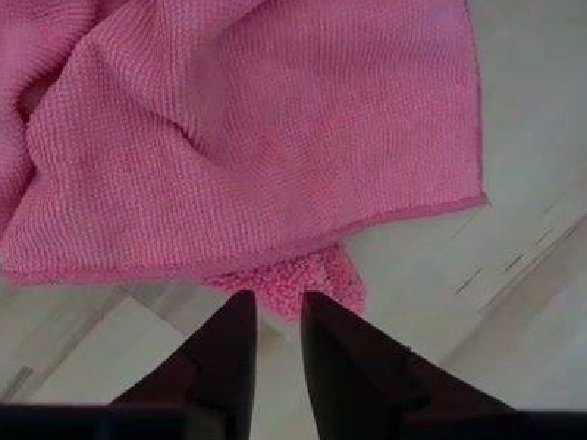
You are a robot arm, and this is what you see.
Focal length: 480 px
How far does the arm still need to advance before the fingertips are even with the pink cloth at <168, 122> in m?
0.058 m

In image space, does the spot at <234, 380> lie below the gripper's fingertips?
yes

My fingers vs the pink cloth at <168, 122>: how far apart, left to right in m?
left by 0.034 m

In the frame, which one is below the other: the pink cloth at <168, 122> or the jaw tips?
the jaw tips

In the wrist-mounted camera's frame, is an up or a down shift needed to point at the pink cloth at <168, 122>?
up

